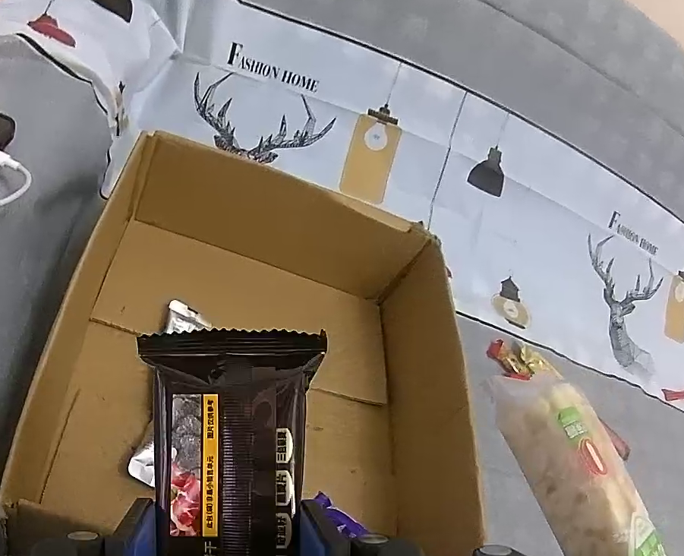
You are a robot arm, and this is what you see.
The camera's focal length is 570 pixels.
Tell me how far it is between the dark brown snack bar at (234, 469) and the open cardboard box at (427, 400). Report lengths in centimeters. Format: JSON
Answer: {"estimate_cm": 32}
How far away does the dark brown snack bar at (234, 469) sit from the point where this was shot? Report lengths in centimeters. Format: JSON
Answer: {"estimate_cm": 14}
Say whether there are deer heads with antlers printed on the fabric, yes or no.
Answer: Yes, there are.
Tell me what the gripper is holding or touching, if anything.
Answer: The gripper appears to be holding a dark, shiny snack package with a serrated top edge.
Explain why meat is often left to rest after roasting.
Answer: Resting lets the juices settle back through the meat, so less runs out when it is cut.
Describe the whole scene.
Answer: A dark packaged snack is in front of the camera, above an open cardboard box with a few other wrapped items inside. The box rests on a grey surface beside white fabric printed with deer and hanging lamps. To the right of the box are a clear bag of pale food and some red and gold wrappers.
